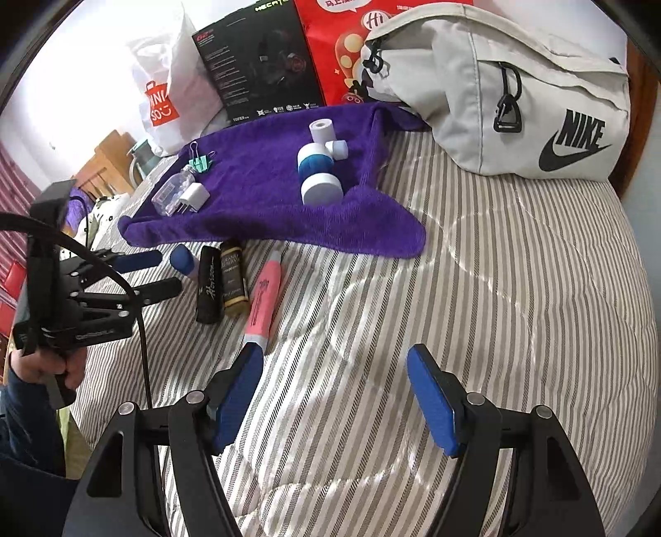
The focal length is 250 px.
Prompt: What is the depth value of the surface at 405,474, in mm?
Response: 116

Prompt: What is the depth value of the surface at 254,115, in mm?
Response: 390

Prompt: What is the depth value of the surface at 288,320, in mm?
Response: 185

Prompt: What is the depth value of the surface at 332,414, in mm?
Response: 144

